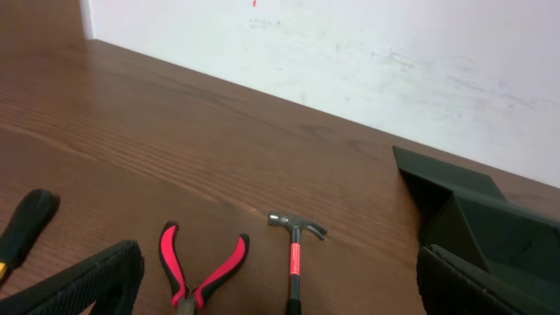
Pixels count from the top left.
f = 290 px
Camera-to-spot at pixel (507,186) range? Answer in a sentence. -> The depth of the spot at pixel (507,186) is 54.1 centimetres.
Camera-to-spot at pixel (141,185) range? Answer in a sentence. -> The depth of the spot at pixel (141,185) is 32.3 centimetres.
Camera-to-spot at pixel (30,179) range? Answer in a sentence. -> The depth of the spot at pixel (30,179) is 29.2 centimetres.
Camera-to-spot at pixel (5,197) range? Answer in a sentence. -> The depth of the spot at pixel (5,197) is 26.9 centimetres.
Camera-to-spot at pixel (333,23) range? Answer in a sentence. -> The depth of the spot at pixel (333,23) is 52.3 centimetres.
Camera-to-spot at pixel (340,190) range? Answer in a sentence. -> The depth of the spot at pixel (340,190) is 40.7 centimetres.
